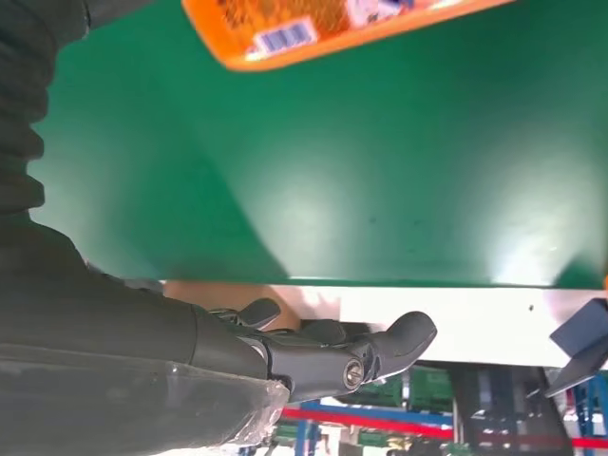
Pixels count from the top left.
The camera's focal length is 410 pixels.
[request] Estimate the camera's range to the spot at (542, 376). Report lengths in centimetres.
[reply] 138.7
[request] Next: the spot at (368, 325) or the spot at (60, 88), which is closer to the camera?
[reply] spot at (60, 88)
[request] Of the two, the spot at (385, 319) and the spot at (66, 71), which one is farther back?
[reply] spot at (385, 319)
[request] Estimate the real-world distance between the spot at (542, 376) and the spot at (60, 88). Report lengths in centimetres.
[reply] 160.1
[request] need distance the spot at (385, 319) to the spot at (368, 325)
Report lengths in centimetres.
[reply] 6.2
